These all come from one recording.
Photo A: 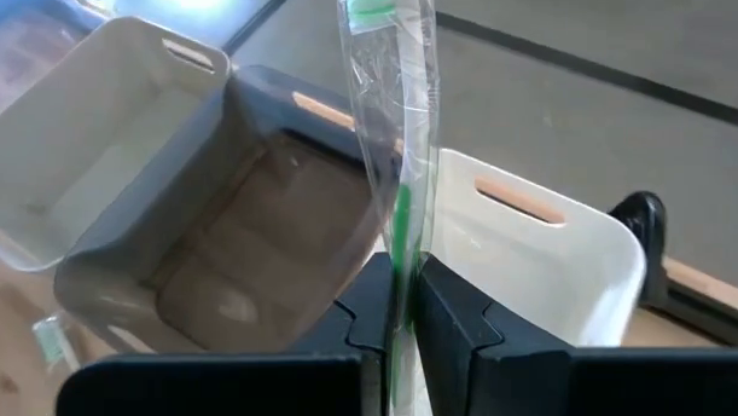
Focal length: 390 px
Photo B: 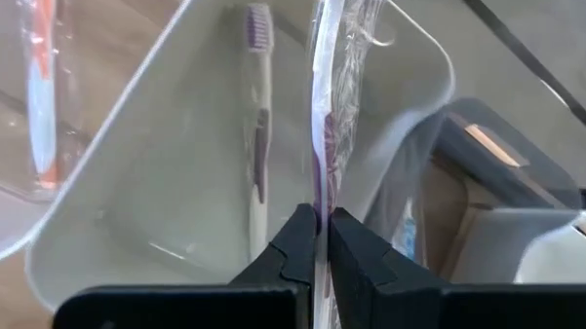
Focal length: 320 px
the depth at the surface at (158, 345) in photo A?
28.1 cm.
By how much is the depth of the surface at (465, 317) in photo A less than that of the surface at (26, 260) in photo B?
11.6 cm.
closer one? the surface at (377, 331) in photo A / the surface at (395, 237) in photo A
The surface at (377, 331) in photo A.
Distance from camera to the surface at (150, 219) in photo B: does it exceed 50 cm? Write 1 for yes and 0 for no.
0
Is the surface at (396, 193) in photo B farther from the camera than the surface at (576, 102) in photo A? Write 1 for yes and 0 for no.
0
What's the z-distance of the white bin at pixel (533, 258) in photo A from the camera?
26.8 cm.
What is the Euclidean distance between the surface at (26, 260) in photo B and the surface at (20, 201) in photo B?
3.6 cm.
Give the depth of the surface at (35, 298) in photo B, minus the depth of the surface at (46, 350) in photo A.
-9.3 cm.
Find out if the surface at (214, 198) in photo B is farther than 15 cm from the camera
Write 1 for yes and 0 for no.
1
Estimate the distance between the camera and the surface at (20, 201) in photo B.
18.8 cm.
